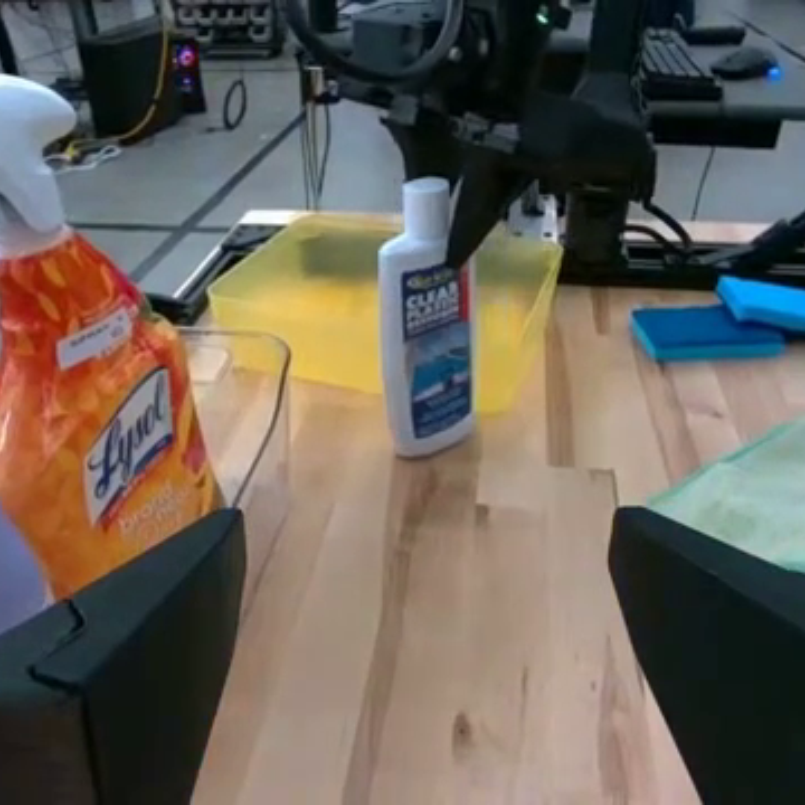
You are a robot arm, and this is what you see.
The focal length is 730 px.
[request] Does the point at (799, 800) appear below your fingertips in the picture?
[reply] Yes.
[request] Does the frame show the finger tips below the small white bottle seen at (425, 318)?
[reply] Yes.
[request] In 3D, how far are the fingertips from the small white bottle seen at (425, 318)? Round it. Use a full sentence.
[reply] The straight-line distance between the gripper tips and the small white bottle seen at (425, 318) is 13 in.
